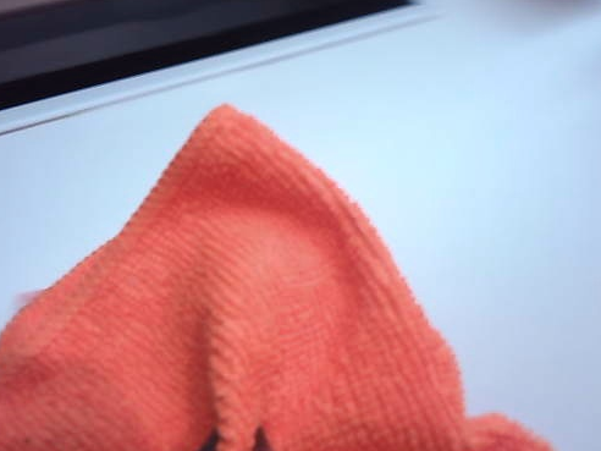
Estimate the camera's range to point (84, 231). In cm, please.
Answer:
25.5
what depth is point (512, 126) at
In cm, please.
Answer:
33.2
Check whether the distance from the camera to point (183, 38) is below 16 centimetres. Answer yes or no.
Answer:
no
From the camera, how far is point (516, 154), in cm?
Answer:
32.2
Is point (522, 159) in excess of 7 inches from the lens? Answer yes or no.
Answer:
yes
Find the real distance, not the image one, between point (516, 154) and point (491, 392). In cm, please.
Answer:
14.0
